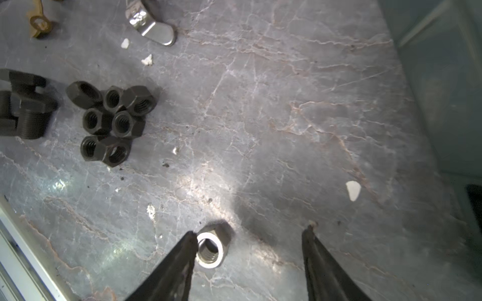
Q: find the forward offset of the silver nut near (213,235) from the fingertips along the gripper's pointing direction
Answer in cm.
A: 1.9 centimetres
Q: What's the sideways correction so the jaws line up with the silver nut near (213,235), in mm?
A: left by 23 millimetres
